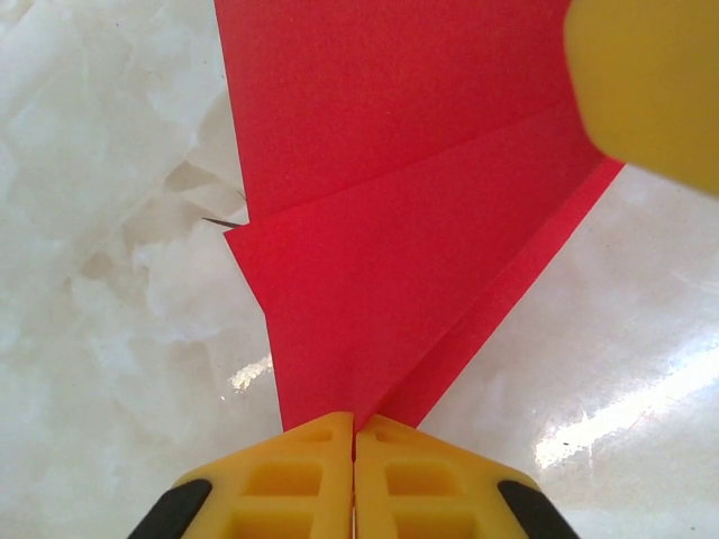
Of the spot at x=217, y=390 and the spot at x=422, y=476, the camera is closer to the spot at x=422, y=476.
The spot at x=571, y=478 lies at roughly 0.105m from the camera.
The direct distance between the red paper located at x=393, y=225 and the spot at x=571, y=478 works out to 0.075m.
Along the camera's viewing axis, the spot at x=697, y=512 is 0.101m out.
